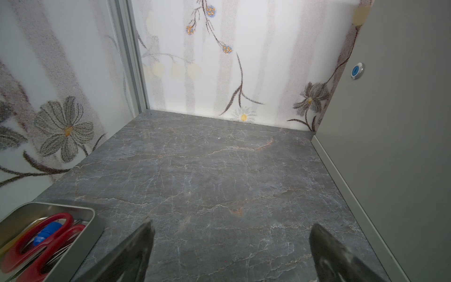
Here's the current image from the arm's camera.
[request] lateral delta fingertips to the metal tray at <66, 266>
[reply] 15.5cm to the left
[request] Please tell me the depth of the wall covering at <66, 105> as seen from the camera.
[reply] 28.6cm
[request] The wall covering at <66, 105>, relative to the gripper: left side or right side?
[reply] Left
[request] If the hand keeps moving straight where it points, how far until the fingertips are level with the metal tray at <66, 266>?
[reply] 2.3cm
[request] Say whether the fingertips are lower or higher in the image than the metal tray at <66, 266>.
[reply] Higher
